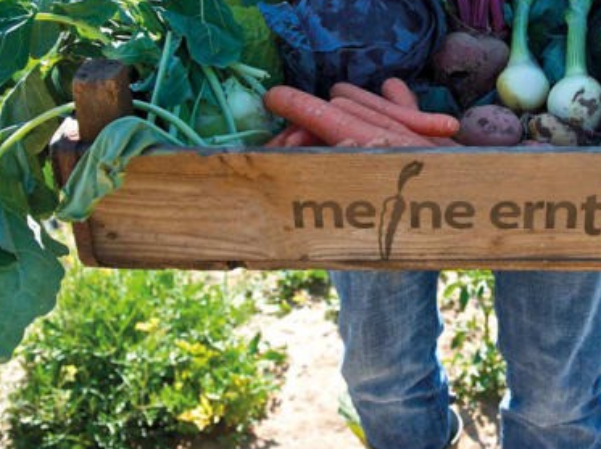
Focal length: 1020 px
Input: Range to the beetroot @ [469, 63] in cm?
Output: 85.1
Input: what is distance between the beetroot @ [469, 63] and the bunch of carrots @ [358, 118]
Report lengths in cm.
Output: 12.2
Input: Find the depth of the bunch of carrots. Report lengths in cm.
Output: 77.9
Input: depth of the carrot @ [326, 119]
Report lengths in cm.
Output: 75.8
Input: From the camera, how far is the wooden crate @ [484, 203] in cm?
Output: 69.8
Input: In the actual world, the wooden crate @ [484, 203] is how far from the carrot @ [326, 119] in cm?
Output: 14.1
Input: So how far away from us is the spot at pixel [179, 5] in this picture in cm?
Output: 76.3
Input: As seen in the photo, which lies farther from the camera: the spot at pixel [553, 163] or the spot at pixel [492, 86]?
Output: spot at pixel [492, 86]
